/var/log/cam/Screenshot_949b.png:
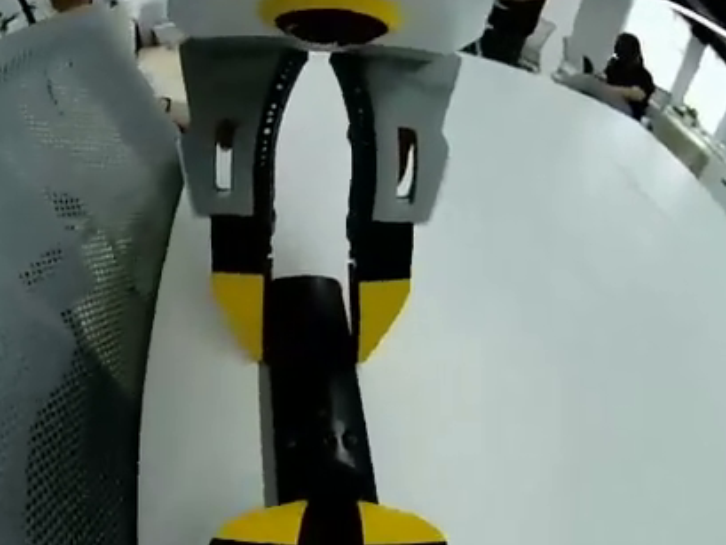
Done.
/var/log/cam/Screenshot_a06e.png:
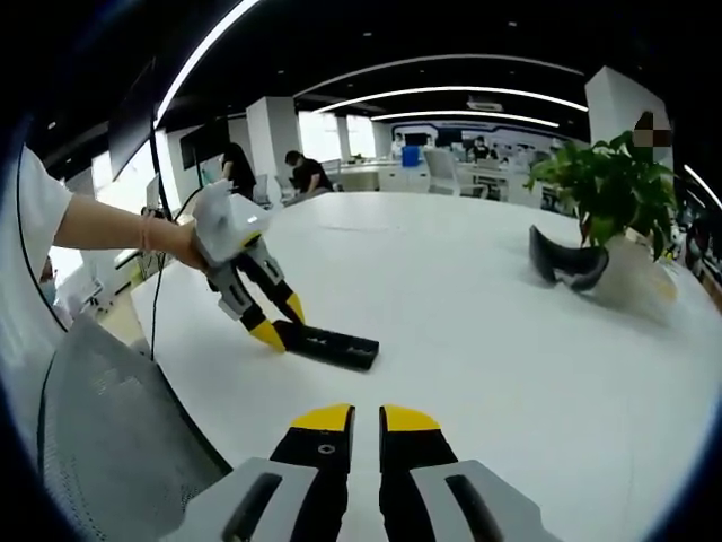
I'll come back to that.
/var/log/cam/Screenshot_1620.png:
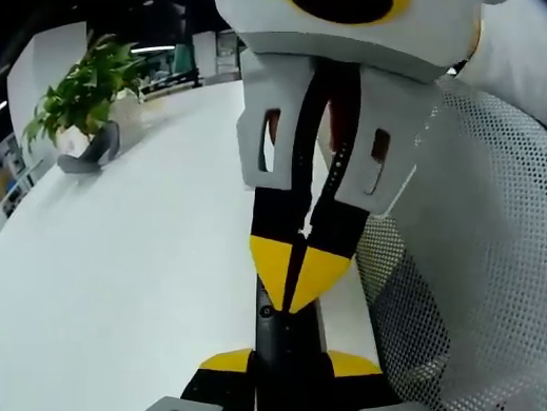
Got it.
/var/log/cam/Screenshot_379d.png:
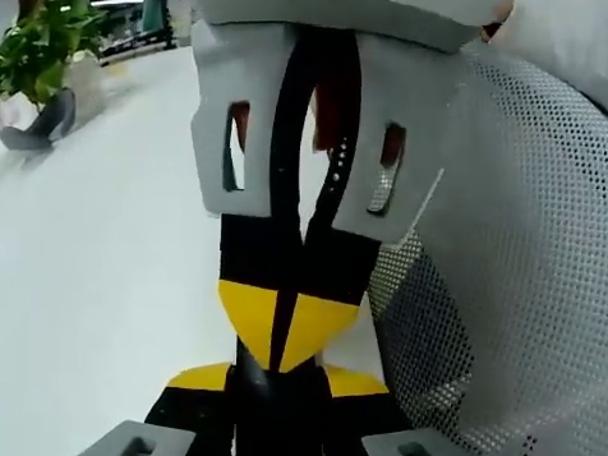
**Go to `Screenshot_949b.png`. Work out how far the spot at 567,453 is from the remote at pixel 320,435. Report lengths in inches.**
5.1 inches

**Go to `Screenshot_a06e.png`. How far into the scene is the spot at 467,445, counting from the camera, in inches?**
6.1 inches

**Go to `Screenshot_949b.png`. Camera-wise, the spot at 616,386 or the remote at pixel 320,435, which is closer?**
the remote at pixel 320,435

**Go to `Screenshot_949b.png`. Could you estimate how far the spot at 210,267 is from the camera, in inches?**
7.7 inches

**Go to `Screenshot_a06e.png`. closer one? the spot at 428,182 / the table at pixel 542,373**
the table at pixel 542,373

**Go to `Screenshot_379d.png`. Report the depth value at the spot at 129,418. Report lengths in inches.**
3.6 inches

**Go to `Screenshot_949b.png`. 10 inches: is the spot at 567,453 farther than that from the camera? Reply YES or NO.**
NO

